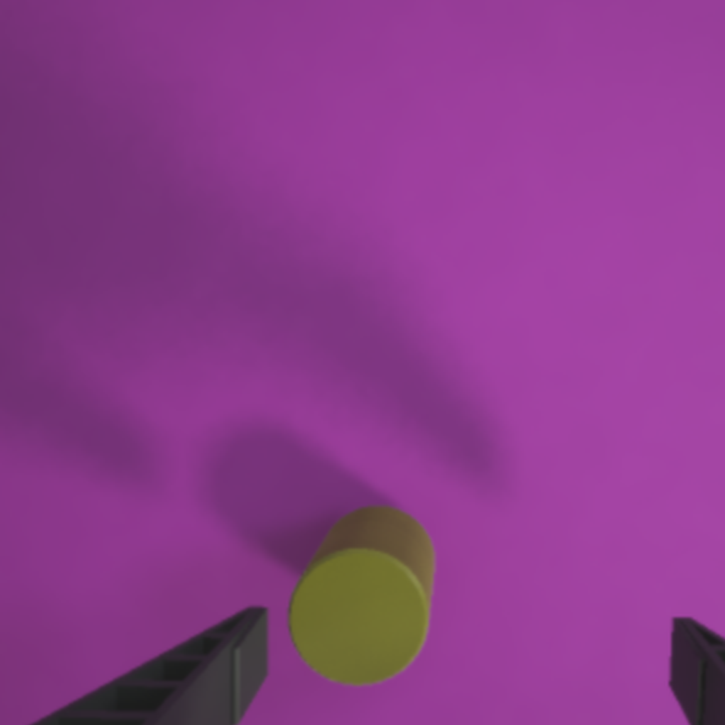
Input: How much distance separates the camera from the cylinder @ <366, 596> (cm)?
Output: Approximately 16.3 cm
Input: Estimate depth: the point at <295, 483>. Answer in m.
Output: Approximately 0.206 m
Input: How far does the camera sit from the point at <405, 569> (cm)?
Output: Approximately 16.2 cm
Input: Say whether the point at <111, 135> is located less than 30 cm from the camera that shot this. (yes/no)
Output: Yes
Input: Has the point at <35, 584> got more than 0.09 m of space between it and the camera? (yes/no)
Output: Yes
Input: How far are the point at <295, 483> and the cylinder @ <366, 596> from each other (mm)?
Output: Approximately 52 mm
